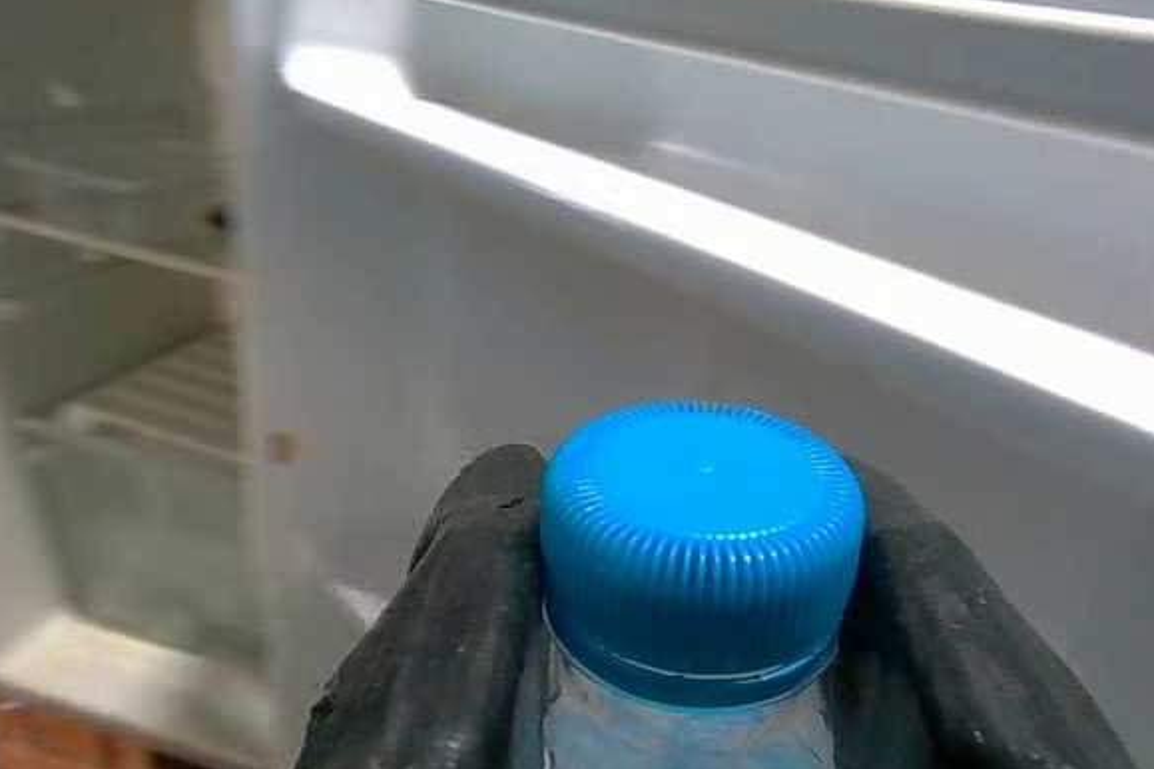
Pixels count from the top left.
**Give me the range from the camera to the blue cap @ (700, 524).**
roughly 6.7 centimeters

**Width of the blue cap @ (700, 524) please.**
roughly 2.8 centimeters

